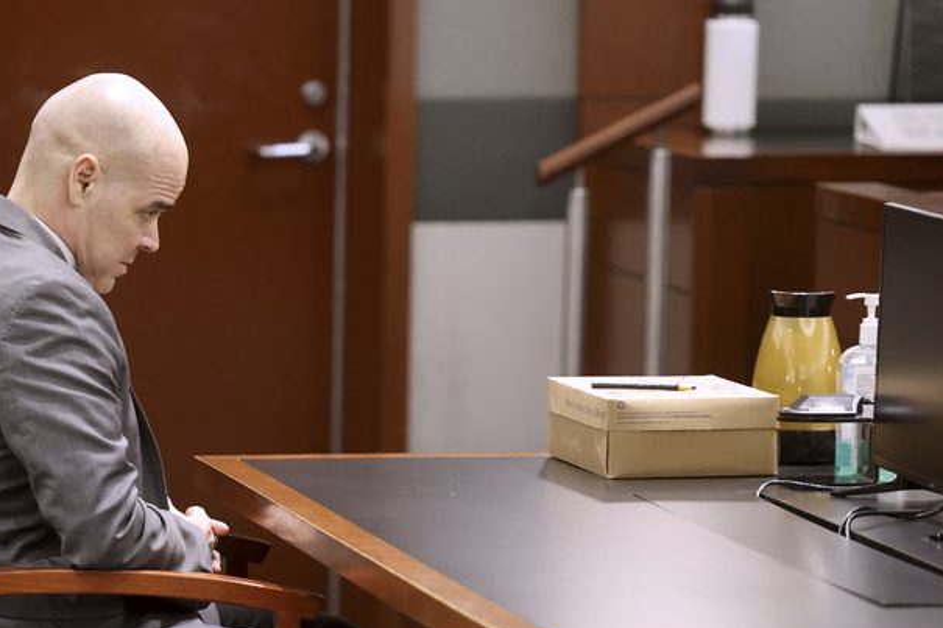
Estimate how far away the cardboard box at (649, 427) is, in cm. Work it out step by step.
Edge pixels: (548, 427), (777, 427)
True span ≈ 29.5 cm
Span in pixels = 777 - 548 = 229 px
Focal length ≈ 4070 px
Depth = focal length * true span / span in pixels = 4070 * 29.5 / 229 = 524.3 cm
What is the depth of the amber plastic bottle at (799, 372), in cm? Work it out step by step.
Edge pixels: (801, 291), (789, 465)
True span ≈ 24.3 cm
Span in pixels = sqrt((801 - 789)^2 + (465 - 291)^2) = 174 px
Depth = focal length * true span / span in pixels = 4070 * 24.3 / 174 = 568.4 cm
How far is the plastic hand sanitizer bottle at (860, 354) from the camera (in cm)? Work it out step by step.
Edge pixels: (861, 292), (856, 395)
True span ≈ 14.2 cm
Span in pixels = sqrt((861 - 856)^2 + (395 - 292)^2) = 103 px
Depth = focal length * true span / span in pixels = 4070 * 14.2 / 103 = 561.1 cm
